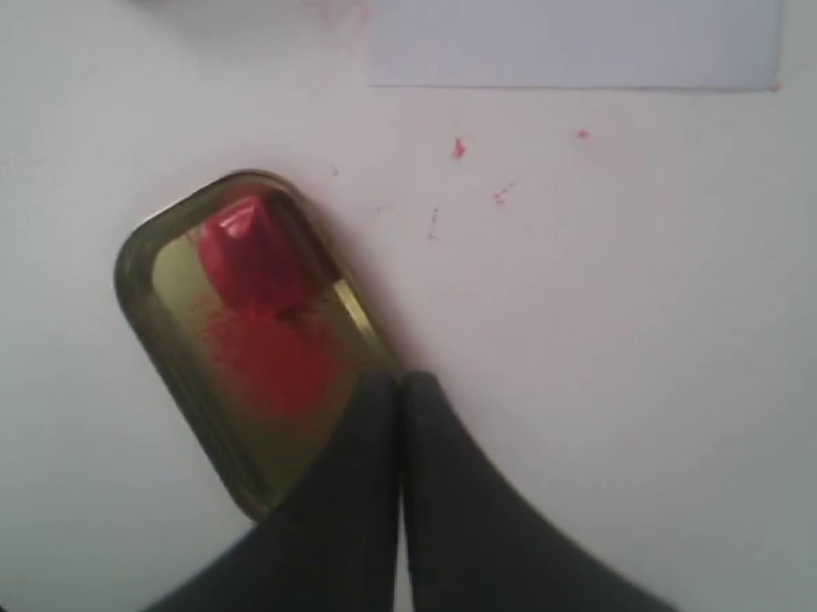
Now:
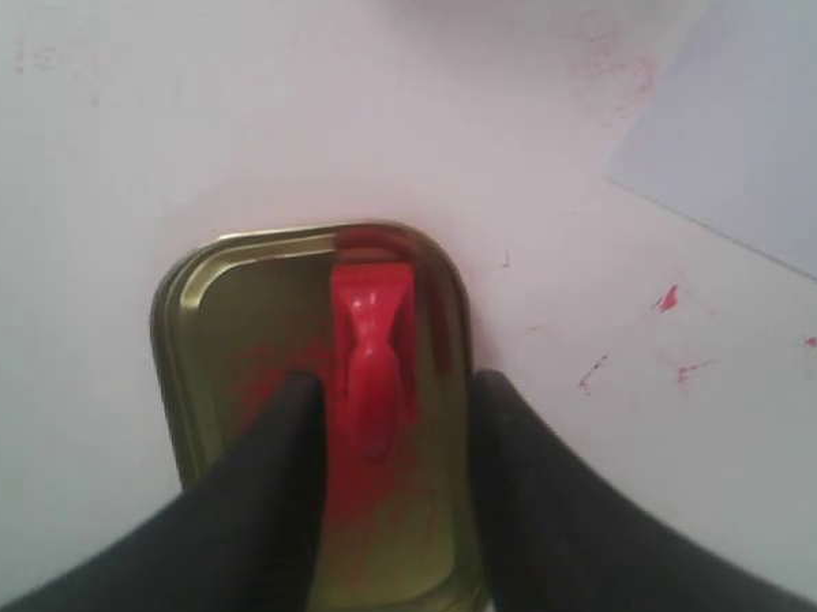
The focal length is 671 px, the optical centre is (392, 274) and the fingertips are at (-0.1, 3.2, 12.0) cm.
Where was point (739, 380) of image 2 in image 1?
[543, 185]
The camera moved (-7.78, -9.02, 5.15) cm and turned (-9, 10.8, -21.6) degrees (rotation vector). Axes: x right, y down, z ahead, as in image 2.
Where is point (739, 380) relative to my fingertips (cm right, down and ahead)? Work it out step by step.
Match in image 1: (543, 185)
Lens distortion: small
Corrected for the turn = (543, 185) rotated by (9, -10.8, 21.6) degrees = (461, 120)
Shift in x = 461 - 739 = -278 px
Pixels from centre = 461 - 392 = 69 px
Depth = (focal length × move right - pixels from centre × move ahead) / shift = (671 × (-7.78) - 69 × 5.15) / (-278) = (-5220.38 - 355.35) / (-278) = -5575.73 / (-278) = 20.1 cm
Right of the camera = (x - centre x) × depth / focal length = (739 - 392) × 20.1 / 671 = 10.4 cm
Down from the camera = (y - centre y) × depth / focal length = (380 - 274) × 20.1 / 671 = 3.2 cm
From the fingertips = (right, down, depth) - fingertips = (10.4, 3.2, 20.1) - (-0.1, 3.2, 12.0) = (10.5, 0.0, 8.1) cm
Would closing now pinch that exact spot? no
